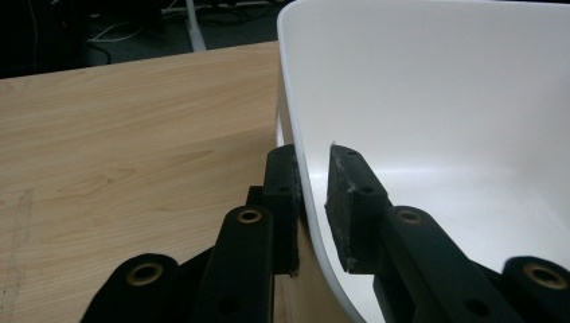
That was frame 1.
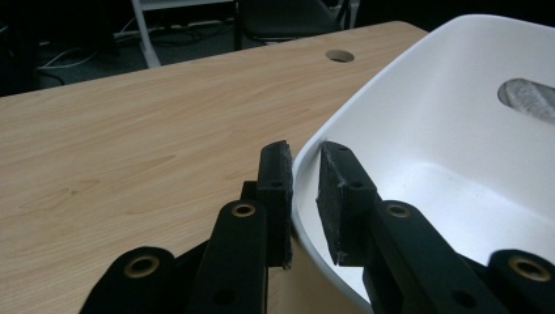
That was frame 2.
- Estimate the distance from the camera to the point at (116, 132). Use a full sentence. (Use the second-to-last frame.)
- From the lens, the point at (116, 132) is about 29.7 cm away.
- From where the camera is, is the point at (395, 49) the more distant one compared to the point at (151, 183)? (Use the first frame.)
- No.
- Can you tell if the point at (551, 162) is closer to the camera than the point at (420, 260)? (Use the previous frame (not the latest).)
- No.
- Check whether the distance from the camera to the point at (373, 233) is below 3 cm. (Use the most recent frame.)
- No.
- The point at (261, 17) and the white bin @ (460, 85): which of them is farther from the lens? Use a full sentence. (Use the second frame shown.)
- Of the point at (261, 17) and the white bin @ (460, 85), the one farther from the camera is the point at (261, 17).
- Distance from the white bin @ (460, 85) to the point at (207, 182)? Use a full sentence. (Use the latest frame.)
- Taking depth into account, the point at (207, 182) and the white bin @ (460, 85) are 23.9 cm apart.
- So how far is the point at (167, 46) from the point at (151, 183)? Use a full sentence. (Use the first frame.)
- The actual distance between the point at (167, 46) and the point at (151, 183) is close to 160.7 cm.
